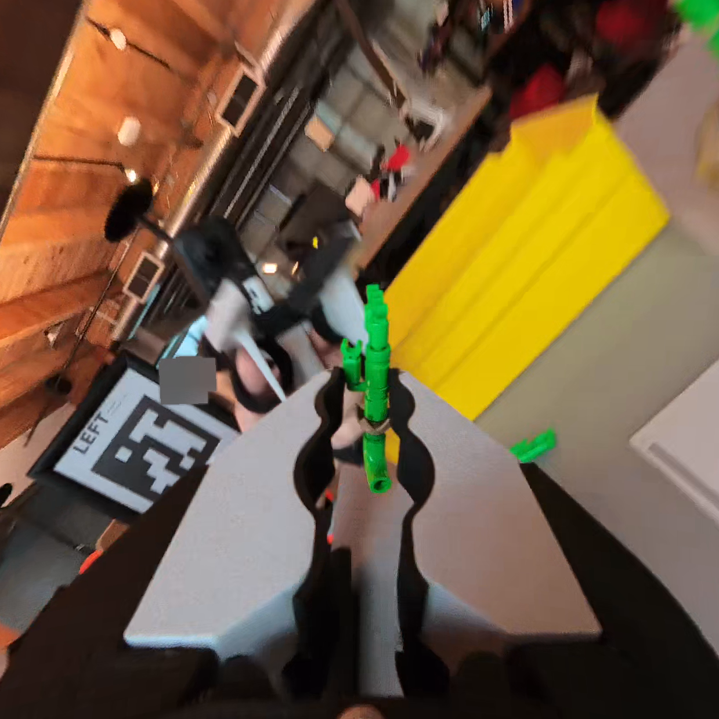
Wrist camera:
Question: How much distance separates the camera from the point at (520, 353)?
Options: 5 cm | 38 cm | 19 cm | 10 cm
Answer: 38 cm

Question: How much distance separates the camera from the point at (582, 627)?
Options: 3 cm | 13 cm | 1 cm | 6 cm
Answer: 6 cm

Question: How much distance separates the camera from the point at (202, 249)?
Options: 96 cm | 164 cm | 56 cm | 33 cm
Answer: 33 cm

Question: How much distance separates the camera from the point at (181, 596)?
Options: 7 cm | 10 cm | 5 cm | 3 cm
Answer: 7 cm

Question: How much distance separates the camera from the point at (462, 545)?
Options: 14 cm | 7 cm
Answer: 7 cm

Question: How much distance separates the camera from the point at (473, 38)?
Options: 121 cm | 254 cm | 58 cm | 532 cm
Answer: 532 cm

Question: Need depth of the point at (648, 610) from the camera.
Options: 3 cm | 6 cm | 13 cm | 27 cm
Answer: 6 cm

